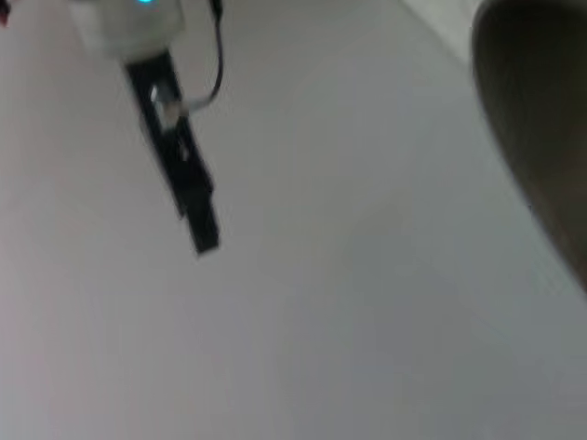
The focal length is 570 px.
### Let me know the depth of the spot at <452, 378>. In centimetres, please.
42 cm, roughly.

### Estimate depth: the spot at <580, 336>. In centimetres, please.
42 cm, roughly.

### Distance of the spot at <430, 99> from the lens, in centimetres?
Estimated at 47 cm.

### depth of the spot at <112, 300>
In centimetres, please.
Roughly 45 cm from the viewpoint.

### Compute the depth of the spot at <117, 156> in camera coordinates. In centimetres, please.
The depth is 47 cm.

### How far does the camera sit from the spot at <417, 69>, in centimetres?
About 48 cm.

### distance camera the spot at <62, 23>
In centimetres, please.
It's about 50 cm away.

